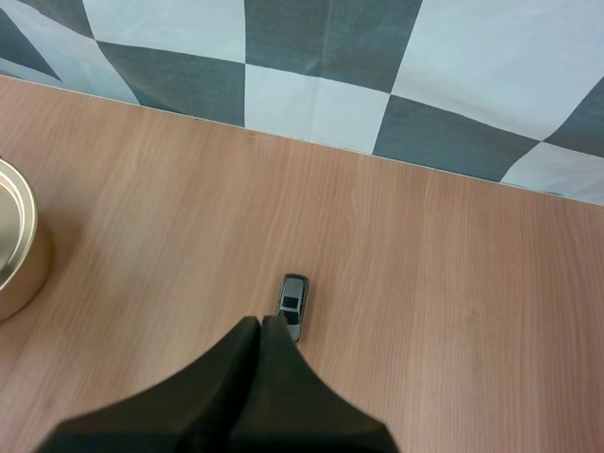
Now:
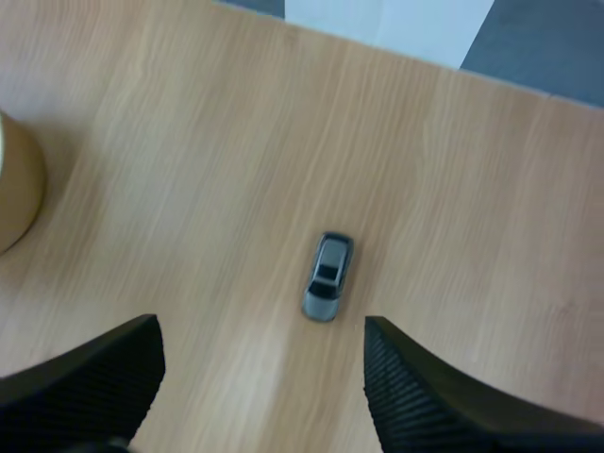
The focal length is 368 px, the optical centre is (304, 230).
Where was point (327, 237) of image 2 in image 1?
[287, 277]
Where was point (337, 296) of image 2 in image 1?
[299, 321]
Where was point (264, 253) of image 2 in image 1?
[239, 296]
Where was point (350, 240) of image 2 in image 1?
[306, 278]
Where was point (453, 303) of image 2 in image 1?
[390, 320]
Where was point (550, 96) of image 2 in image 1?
[435, 169]
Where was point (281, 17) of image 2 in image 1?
[242, 126]
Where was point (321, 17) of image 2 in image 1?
[270, 125]
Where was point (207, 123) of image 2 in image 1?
[188, 201]
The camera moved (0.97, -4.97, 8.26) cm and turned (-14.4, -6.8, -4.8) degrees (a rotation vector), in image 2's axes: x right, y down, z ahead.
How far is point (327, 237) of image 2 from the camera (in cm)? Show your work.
In image 1: (287, 277)
Lens distortion: small
Corrected for the turn = (287, 277) rotated by (14.4, 6.8, 4.8) degrees = (331, 184)
Shift in y = 184 - 237 = -53 px
Pixels from centre = 184 - 230 = -46 px
Depth = (focal length × move down - pixels from centre × move ahead) / shift = (368 × (-4.97) - (-46) × 8.26) / (-53) = (-1828.96 - (-379.96)) / (-53) = -1449 / (-53) = 27.3 cm
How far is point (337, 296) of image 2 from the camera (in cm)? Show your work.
In image 1: (299, 321)
Lens distortion: small
Corrected for the turn = (299, 321) rotated by (14.4, 6.8, 4.8) degrees = (339, 228)
Shift in y = 228 - 296 = -68 px
Pixels from centre = 228 - 230 = -2 px
Depth = (focal length × move down - pixels from centre × move ahead) / shift = (368 × (-4.97) - (-2) × 8.26) / (-68) = (-1828.96 - (-16.52)) / (-68) = -1812.44 / (-68) = 26.7 cm
